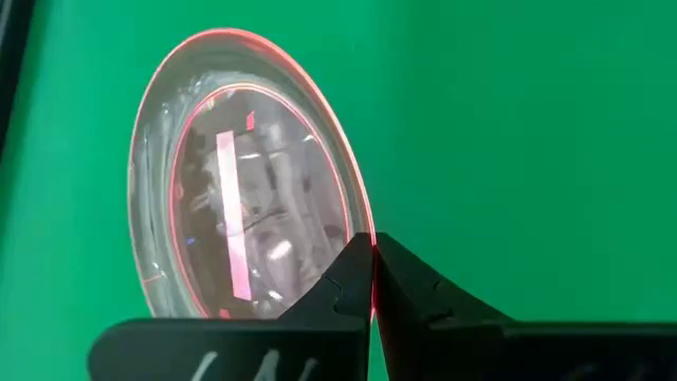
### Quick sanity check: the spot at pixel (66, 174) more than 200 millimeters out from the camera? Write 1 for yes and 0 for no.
1

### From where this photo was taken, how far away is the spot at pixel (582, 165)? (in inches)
7.6

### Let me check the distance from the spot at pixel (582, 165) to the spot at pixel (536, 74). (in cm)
6.2

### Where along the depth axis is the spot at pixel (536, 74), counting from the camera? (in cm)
20.9

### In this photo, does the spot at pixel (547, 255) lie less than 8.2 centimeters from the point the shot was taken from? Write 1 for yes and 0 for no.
0

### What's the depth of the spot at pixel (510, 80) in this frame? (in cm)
21.2

